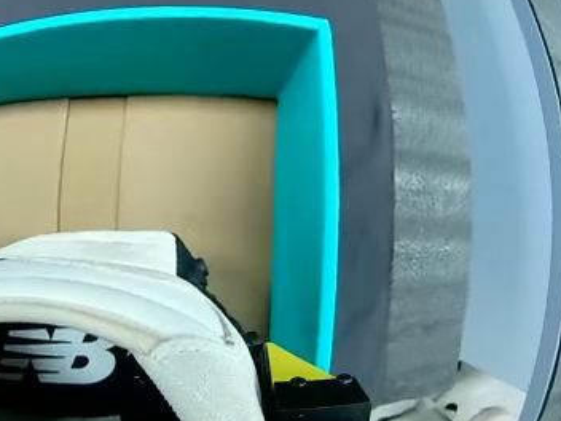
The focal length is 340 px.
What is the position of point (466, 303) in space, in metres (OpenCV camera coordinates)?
(0.238, 0.115, 0.370)

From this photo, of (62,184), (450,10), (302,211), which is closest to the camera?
(302,211)

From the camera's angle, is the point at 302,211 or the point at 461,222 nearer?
the point at 302,211

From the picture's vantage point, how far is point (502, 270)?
0.618 metres

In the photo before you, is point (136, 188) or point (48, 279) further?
point (136, 188)

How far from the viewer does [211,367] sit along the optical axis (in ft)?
0.213

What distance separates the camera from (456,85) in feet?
1.255

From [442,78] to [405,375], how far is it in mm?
367

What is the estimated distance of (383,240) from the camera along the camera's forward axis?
345 millimetres

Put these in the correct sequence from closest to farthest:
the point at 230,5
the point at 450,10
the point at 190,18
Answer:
the point at 190,18 → the point at 230,5 → the point at 450,10

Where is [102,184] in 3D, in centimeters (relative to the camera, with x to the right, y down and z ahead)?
(-16.4, -2.5, 28.1)

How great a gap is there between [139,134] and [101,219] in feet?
0.286

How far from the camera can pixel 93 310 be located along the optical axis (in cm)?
6.5

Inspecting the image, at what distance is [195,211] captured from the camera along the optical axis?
298mm

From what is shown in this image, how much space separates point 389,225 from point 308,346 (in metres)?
0.193

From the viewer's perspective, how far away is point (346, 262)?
334 millimetres

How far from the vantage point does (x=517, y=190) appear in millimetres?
593

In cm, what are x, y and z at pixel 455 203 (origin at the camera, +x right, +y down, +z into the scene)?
(21.3, -0.9, 37.1)

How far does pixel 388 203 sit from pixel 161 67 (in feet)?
0.845

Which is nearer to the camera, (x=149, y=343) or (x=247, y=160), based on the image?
(x=149, y=343)

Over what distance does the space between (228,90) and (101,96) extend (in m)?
0.128

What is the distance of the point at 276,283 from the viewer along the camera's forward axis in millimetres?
291

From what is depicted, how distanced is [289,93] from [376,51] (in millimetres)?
157
